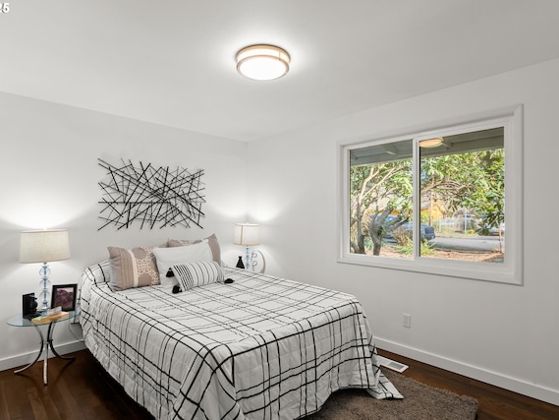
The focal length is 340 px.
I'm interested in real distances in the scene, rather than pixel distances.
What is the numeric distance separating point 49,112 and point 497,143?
3.97m

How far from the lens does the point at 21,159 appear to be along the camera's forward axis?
3022mm

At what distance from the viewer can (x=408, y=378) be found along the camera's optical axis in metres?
2.75

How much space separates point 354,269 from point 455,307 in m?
1.02

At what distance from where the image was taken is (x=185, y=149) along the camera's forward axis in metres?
4.19

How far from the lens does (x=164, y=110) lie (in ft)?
11.4

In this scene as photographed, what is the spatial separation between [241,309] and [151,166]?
86.7 inches

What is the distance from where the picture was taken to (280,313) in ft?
7.79

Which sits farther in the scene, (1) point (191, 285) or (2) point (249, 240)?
(2) point (249, 240)

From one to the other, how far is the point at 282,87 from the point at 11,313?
120 inches

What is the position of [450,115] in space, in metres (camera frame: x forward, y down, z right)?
(2.91, -0.81, 1.46)

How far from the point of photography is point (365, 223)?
370 cm

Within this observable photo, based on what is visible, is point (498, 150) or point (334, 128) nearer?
point (498, 150)

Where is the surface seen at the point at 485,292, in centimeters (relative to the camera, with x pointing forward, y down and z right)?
(272, 66, 165)

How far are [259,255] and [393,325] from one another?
199cm

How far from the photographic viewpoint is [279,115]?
12.1ft

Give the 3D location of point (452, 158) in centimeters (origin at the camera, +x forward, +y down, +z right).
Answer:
(306, -46, 155)

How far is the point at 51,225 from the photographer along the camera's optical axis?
10.4 ft

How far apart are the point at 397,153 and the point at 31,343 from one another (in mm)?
3852

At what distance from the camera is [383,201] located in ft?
11.7

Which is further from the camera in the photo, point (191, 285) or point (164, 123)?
point (164, 123)

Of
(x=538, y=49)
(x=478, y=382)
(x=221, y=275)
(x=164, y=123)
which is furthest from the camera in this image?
(x=164, y=123)

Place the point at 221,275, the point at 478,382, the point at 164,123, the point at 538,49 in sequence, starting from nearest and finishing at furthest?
the point at 538,49, the point at 478,382, the point at 221,275, the point at 164,123
